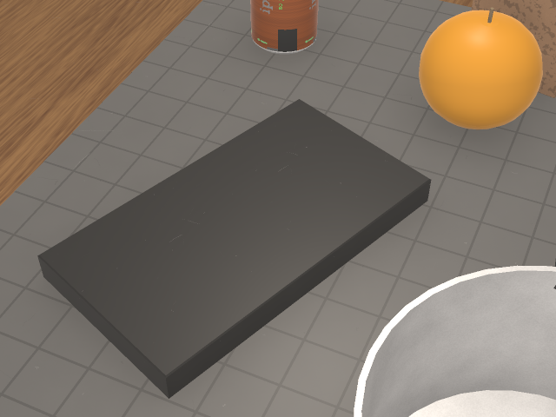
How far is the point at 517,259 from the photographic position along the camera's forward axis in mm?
520

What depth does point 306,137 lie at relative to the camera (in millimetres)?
572

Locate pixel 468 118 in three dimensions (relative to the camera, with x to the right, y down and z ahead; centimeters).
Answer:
(12.8, -6.0, 57.7)

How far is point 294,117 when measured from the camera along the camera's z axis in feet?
1.925

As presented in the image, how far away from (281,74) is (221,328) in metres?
0.263

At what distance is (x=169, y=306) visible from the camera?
46.8 cm

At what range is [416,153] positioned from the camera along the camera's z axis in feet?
1.939

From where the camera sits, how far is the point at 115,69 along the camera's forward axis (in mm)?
2026

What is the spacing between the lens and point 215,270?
0.487 m

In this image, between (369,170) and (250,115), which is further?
(250,115)

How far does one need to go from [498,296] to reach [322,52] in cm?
33.2

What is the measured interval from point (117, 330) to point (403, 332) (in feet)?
0.531

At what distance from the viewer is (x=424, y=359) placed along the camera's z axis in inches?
16.13

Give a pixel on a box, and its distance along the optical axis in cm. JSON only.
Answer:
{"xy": [231, 241], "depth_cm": 50.3}

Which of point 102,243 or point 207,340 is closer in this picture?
point 207,340

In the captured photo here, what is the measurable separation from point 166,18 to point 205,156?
5.601 feet

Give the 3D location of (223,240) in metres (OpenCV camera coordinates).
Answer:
(-0.032, 0.019, 0.504)

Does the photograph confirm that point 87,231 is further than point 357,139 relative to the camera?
No
